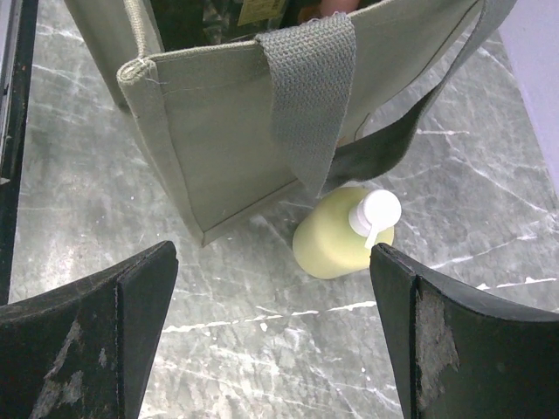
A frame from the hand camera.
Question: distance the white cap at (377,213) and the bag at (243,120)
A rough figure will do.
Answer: Roughly 124 millimetres

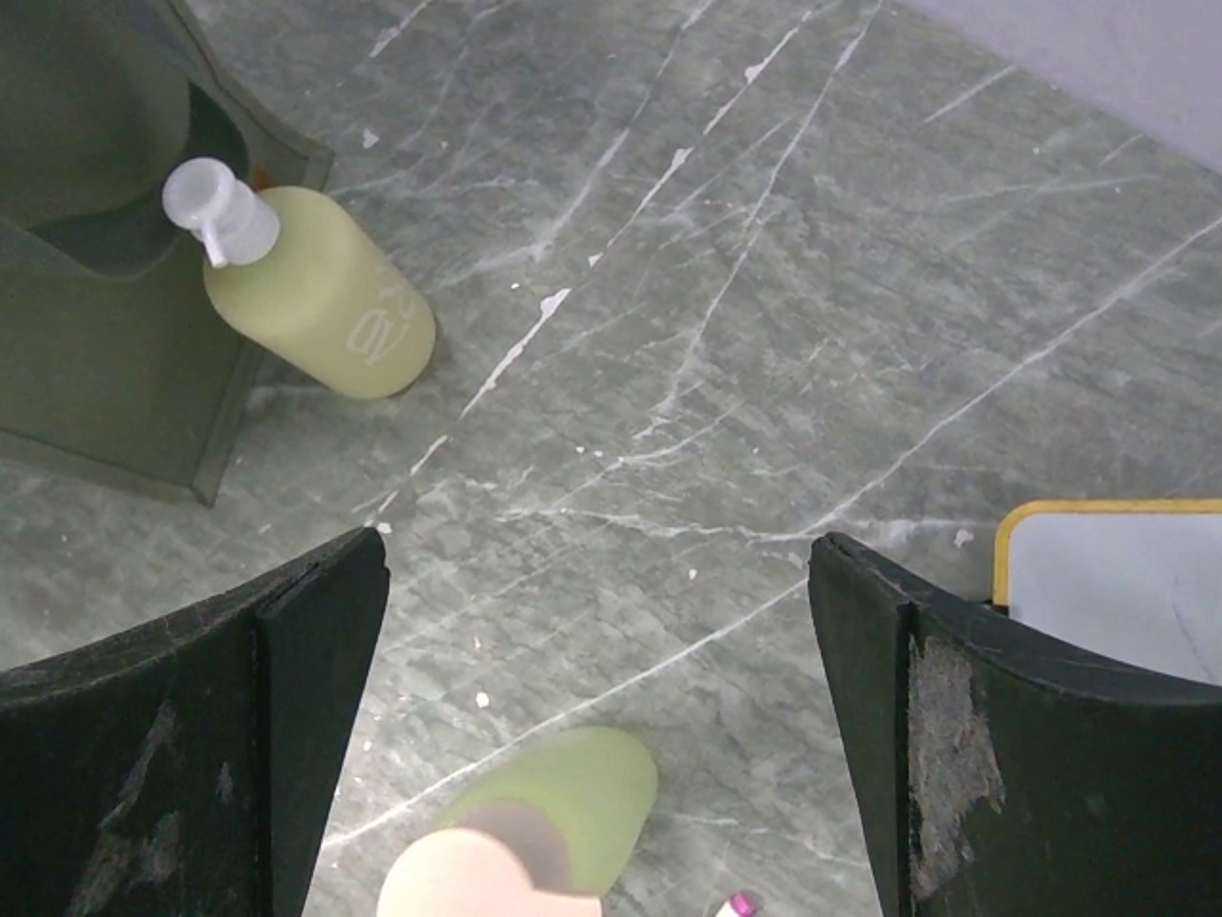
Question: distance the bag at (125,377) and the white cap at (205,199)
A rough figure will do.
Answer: Roughly 148 millimetres

